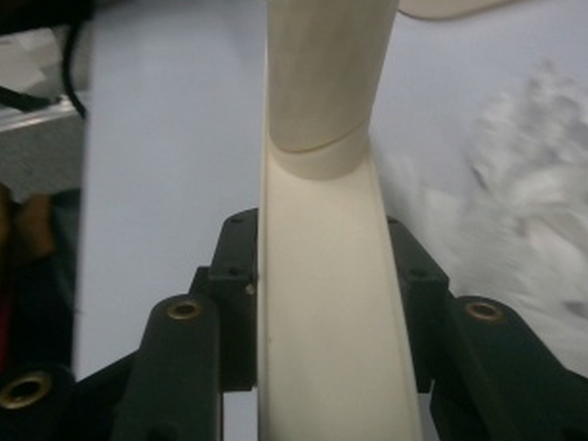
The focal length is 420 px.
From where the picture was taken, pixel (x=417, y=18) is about 0.283 m away.
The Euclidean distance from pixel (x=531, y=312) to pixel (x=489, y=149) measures 0.083 m.
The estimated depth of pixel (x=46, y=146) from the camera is 1.199 m.
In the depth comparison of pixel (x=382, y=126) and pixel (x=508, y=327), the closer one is pixel (x=508, y=327).
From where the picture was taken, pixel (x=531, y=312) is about 0.166 m away.
